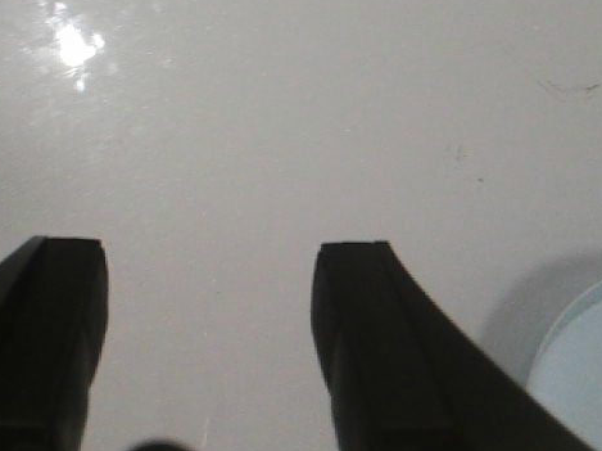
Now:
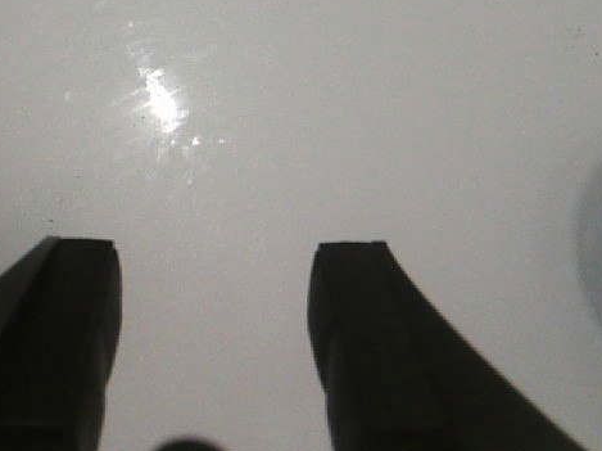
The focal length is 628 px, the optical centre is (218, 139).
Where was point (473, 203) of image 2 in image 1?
hidden
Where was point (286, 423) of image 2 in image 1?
out of view
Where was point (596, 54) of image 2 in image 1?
[474, 181]
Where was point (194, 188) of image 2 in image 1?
hidden
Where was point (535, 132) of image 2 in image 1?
hidden
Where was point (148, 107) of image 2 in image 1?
out of view
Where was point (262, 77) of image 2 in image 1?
hidden
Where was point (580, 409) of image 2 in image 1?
out of view
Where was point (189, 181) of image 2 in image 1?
hidden
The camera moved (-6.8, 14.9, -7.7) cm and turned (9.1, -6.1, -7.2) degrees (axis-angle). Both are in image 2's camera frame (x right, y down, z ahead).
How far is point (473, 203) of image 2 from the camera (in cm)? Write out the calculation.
Match in image 1: hidden, so can't triangulate
Depth ~ 35.6 cm
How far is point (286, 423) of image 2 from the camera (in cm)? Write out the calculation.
Match in image 1: out of view, so can't triangulate
Depth ~ 30.8 cm
